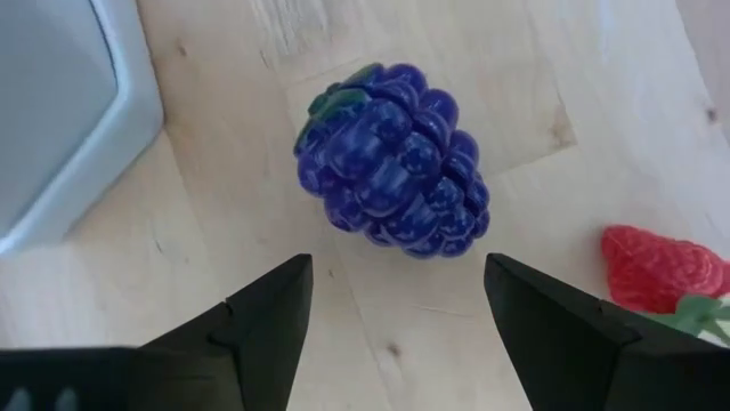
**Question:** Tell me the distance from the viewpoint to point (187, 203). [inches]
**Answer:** 5.6 inches.

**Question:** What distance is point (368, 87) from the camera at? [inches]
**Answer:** 4.0 inches.

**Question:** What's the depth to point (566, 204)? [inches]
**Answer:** 5.1 inches.

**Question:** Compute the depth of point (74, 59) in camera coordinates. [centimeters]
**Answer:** 10.2 centimeters.

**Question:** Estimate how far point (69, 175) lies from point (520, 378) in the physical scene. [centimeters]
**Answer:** 14.8 centimeters.

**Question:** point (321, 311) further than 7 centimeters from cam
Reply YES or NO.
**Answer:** YES.

